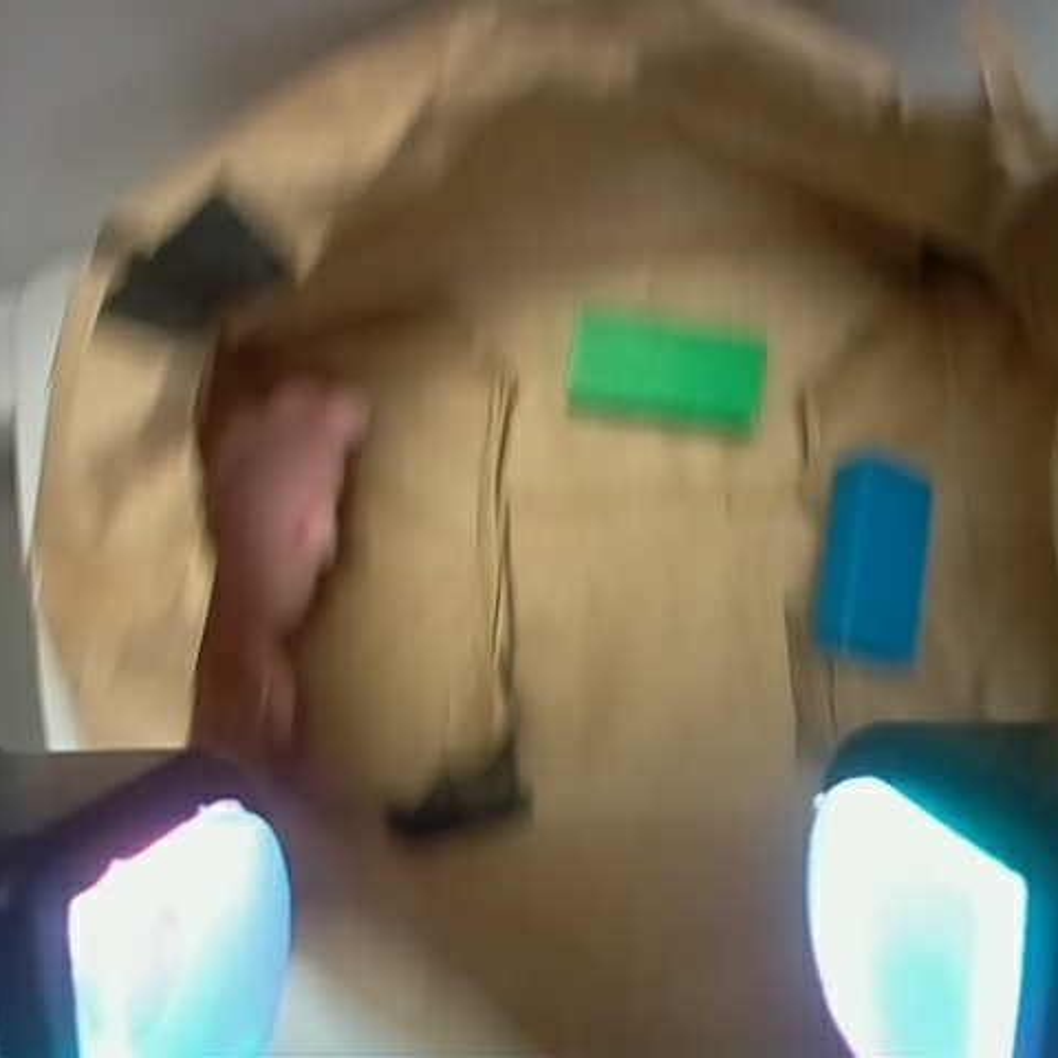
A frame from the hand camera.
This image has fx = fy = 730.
From the viewpoint of someone looking back toward the camera, is the blue block at [880, 501] left of the green block at [651, 369]?
Answer: yes
Measured horizontally, which is nearer the left border of the photo: the green block at [651, 369] or the blue block at [880, 501]?
Answer: the green block
